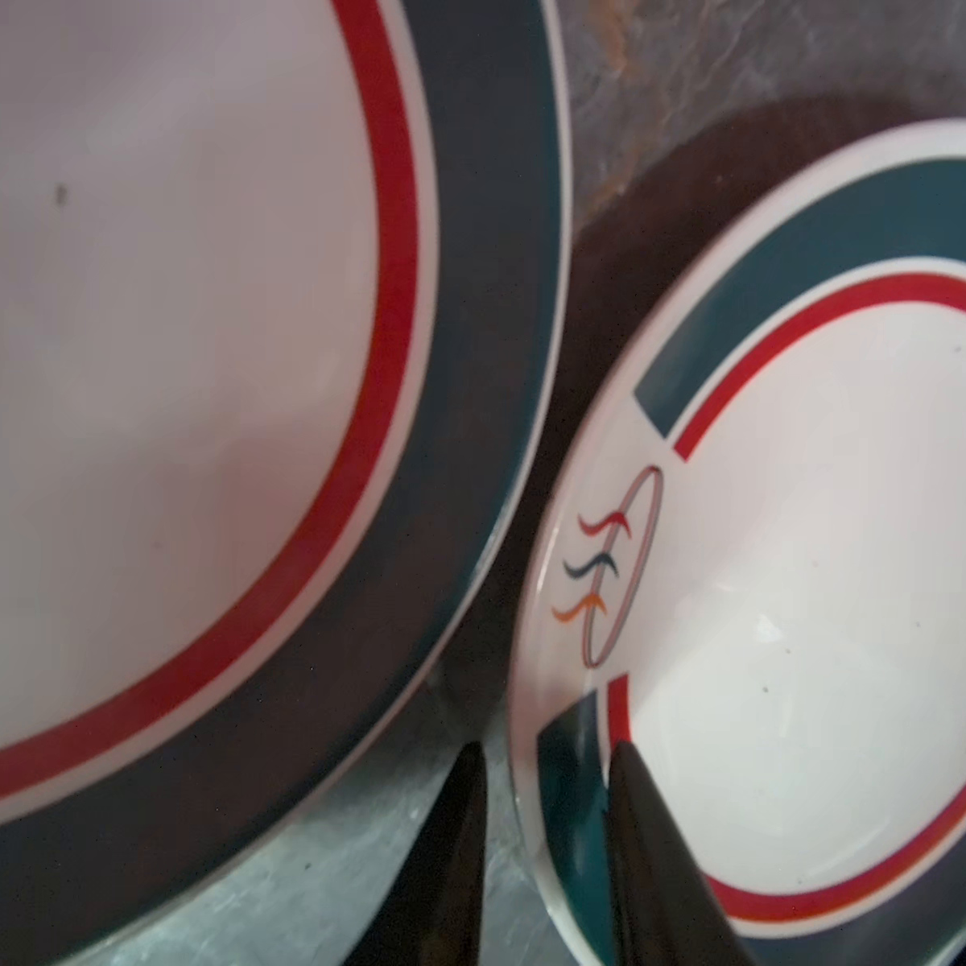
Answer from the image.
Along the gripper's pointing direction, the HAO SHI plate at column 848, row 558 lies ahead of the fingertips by 34 mm.
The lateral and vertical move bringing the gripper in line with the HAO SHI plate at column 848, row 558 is 68 mm right and 19 mm up.
